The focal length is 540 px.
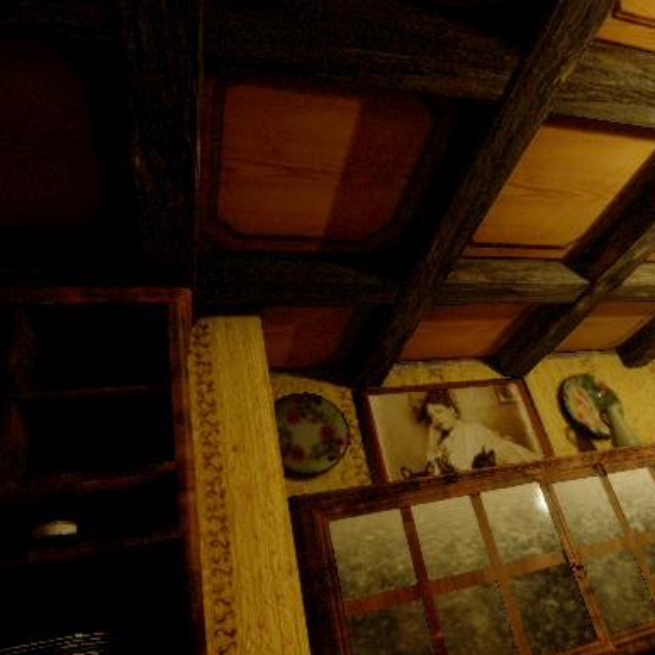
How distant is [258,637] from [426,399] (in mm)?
1409

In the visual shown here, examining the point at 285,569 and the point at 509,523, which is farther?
the point at 509,523

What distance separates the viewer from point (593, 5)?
113cm

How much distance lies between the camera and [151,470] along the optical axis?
4.19 feet

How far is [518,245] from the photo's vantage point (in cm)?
201

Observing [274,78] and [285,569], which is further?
[285,569]

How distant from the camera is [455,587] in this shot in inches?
63.6

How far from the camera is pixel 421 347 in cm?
256

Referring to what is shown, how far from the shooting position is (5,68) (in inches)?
48.3

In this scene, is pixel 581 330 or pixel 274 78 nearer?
pixel 274 78

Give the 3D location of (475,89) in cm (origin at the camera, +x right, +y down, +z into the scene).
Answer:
(36, -57, 128)

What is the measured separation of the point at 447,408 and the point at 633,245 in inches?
43.2

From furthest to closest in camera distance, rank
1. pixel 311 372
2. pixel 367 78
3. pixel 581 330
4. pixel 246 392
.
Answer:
pixel 581 330
pixel 311 372
pixel 246 392
pixel 367 78

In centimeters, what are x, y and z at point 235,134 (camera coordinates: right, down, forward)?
(-22, -48, 143)

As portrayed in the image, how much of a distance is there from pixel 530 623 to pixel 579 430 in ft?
4.34

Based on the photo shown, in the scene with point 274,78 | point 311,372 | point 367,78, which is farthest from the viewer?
point 311,372

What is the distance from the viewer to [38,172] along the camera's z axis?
145 centimetres

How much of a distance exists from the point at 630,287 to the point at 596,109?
3.60 feet

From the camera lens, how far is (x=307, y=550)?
1.63 meters

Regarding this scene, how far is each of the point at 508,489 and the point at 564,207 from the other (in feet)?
3.35

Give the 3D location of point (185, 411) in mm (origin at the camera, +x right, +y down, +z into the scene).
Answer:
(-337, 209, 1377)

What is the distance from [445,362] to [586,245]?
3.02 feet

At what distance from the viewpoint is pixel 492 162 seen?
147 centimetres
